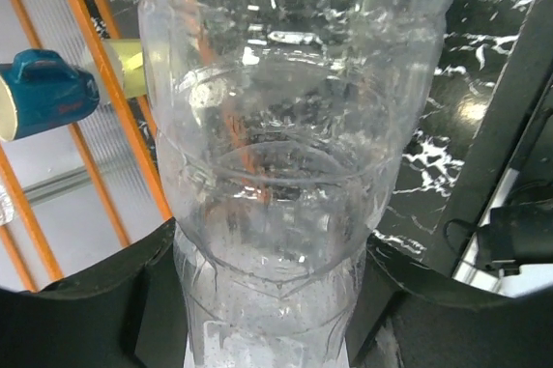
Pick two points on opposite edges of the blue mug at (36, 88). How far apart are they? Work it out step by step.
Actual span ≈ 9.3 cm
Edge pixels: (24, 51), (50, 129)
Span in the image = √((50 − 24)² + (129 − 51)²) = 82 px
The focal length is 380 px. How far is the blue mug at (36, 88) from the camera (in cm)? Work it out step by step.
Distance from the camera = focal length × actual span / span in the image = 380 × 9.3 / 82 = 43.1 cm
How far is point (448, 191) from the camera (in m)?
0.45
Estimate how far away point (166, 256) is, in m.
0.10
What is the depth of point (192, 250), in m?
0.09
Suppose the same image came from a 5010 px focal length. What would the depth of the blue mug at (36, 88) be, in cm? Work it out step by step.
Distance from the camera = focal length × actual span / span in the image = 5010 × 9.3 / 82 = 568.2 cm
